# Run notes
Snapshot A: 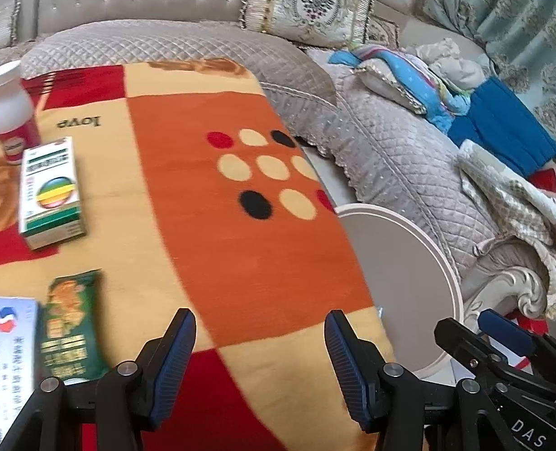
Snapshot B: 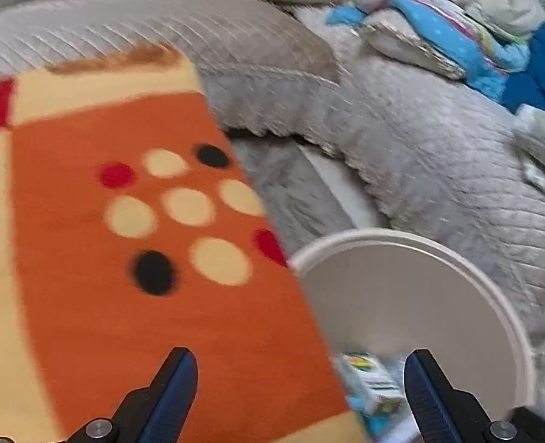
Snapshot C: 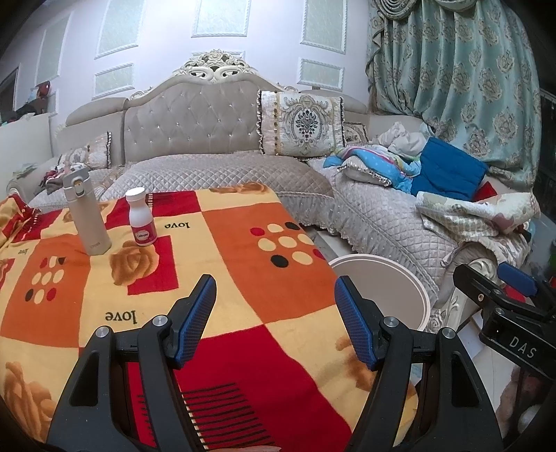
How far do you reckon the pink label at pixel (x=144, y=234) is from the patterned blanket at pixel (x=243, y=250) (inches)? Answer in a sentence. Measured in 3D, the distance from the pink label at pixel (x=144, y=234) to the patterned blanket at pixel (x=243, y=250) is 7.7 inches.
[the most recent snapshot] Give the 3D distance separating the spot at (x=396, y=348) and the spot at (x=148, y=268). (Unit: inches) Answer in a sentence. Going straight from the spot at (x=396, y=348) to the spot at (x=148, y=268) covers 14.3 inches.
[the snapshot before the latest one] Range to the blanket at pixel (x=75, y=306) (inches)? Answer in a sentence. The camera sees the blanket at pixel (x=75, y=306) at a depth of 7.4 inches.
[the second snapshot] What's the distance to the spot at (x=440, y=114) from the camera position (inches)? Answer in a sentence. The z-distance from the camera to the spot at (x=440, y=114) is 30.4 inches.
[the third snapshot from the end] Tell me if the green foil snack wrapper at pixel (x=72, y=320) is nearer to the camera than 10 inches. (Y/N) Y
